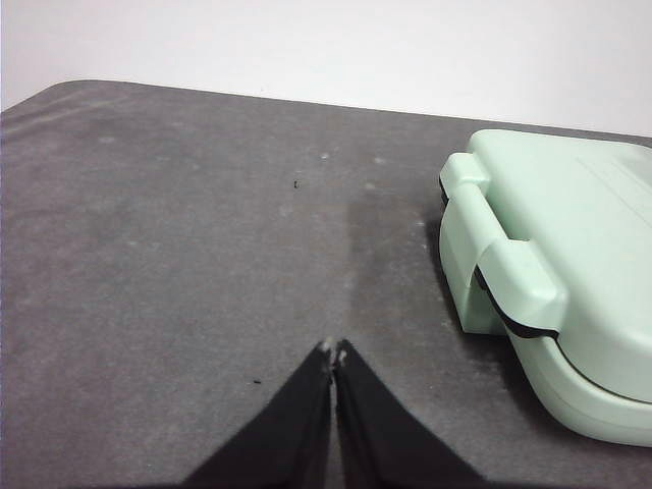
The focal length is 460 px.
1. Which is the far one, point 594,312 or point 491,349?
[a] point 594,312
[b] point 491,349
b
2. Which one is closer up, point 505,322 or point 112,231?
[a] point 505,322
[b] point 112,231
a
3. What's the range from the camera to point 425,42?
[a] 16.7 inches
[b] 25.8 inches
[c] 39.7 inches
b
